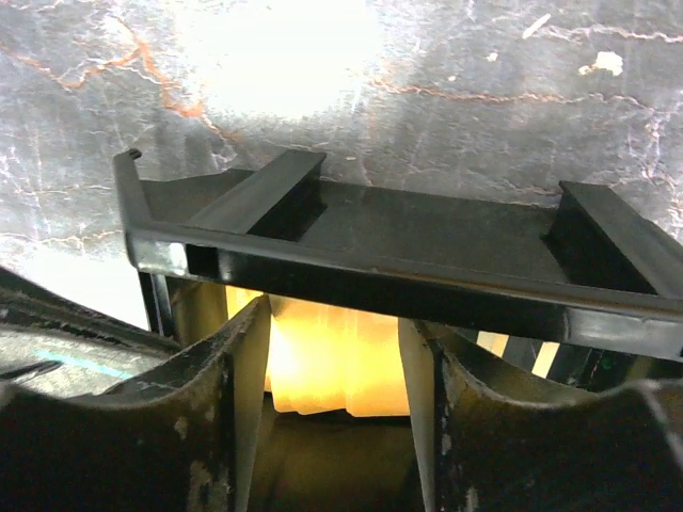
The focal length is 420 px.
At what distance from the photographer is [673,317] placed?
73 millimetres

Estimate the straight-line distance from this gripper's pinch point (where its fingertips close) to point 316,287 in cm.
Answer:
6.4

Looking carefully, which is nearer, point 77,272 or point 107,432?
point 107,432

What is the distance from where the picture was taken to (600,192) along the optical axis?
0.128 meters

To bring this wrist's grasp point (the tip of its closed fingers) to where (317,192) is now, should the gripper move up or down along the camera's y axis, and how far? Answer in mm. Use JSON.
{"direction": "up", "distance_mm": 39}

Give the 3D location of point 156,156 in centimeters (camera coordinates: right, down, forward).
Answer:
(-7.2, -4.0, 16.3)

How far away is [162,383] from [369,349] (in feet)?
0.310

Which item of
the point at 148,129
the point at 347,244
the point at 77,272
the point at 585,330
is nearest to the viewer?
the point at 585,330

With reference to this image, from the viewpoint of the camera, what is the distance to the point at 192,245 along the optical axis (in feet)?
0.292

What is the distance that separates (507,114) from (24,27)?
6.79 inches

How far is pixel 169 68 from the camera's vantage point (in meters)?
0.146

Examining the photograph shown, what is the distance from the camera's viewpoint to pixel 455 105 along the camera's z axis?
0.434ft

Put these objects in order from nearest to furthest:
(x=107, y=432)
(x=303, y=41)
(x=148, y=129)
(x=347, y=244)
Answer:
(x=107, y=432) < (x=347, y=244) < (x=303, y=41) < (x=148, y=129)

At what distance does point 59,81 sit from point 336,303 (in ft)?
0.486

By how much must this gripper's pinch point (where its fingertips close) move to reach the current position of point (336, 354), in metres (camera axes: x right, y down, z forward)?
(0.001, 0.020, 0.012)

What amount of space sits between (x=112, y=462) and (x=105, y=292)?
177 mm

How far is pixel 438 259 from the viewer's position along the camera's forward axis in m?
0.102

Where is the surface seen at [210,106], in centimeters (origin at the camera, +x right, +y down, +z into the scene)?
(-4.6, -5.4, 14.9)

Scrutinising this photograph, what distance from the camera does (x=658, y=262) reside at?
0.091m

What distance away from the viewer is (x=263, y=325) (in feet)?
0.433

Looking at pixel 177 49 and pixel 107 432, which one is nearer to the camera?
pixel 107 432

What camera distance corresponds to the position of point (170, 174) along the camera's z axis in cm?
16.5

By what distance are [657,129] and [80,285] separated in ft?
0.793

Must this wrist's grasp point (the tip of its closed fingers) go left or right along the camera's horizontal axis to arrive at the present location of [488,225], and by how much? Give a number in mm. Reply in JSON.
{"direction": "right", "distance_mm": 46}

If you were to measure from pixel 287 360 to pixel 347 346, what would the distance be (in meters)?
0.024

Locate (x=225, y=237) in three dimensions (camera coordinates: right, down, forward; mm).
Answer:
(-24, -4, 90)

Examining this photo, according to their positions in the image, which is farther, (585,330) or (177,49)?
(177,49)
